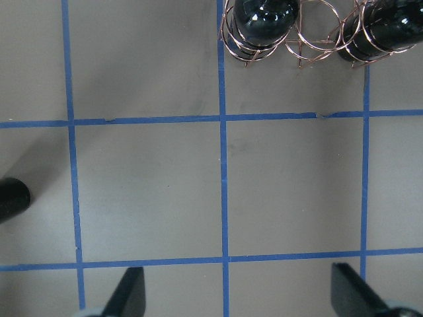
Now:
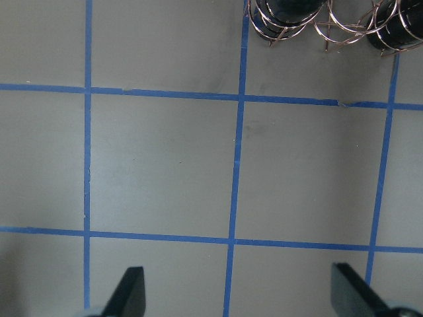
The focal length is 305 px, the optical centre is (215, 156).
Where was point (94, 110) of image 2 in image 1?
[79, 142]
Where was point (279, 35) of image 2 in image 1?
[253, 56]
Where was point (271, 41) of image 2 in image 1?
[247, 62]
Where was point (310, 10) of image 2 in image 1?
[280, 33]
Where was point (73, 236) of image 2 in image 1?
[66, 269]
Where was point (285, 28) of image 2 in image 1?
[258, 51]
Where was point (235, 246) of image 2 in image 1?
[230, 263]
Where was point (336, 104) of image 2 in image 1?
[314, 116]
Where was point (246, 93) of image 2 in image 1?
[227, 113]
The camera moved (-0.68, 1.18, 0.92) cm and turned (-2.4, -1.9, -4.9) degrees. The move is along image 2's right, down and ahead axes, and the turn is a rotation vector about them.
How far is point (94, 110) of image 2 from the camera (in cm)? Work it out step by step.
Same point in image 1: (79, 142)
Lens distortion: small
With the camera's turn undone = (79, 142) rotated by (2.4, 1.9, 4.9) degrees = (93, 118)
Disparity in y = 118 - 110 = 8 px, too small to triangulate
Depth by eye ≈ 48.9 cm
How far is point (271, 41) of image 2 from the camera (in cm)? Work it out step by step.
Same point in image 1: (247, 62)
Lens distortion: small
With the camera's turn undone = (247, 62) rotated by (2.4, 1.9, 4.9) degrees = (266, 51)
Disparity in y = 51 - 41 = 10 px
Pixels from centre = 51 - 156 = -105 px
Depth = (focal length * move down - pixels from centre * move ahead) / disparity = (305 * 1.18 - (-105) * 0.92) / 10 = (359.9 - (-96.6)) / 10 = 456.5 / 10 = 45.6 cm
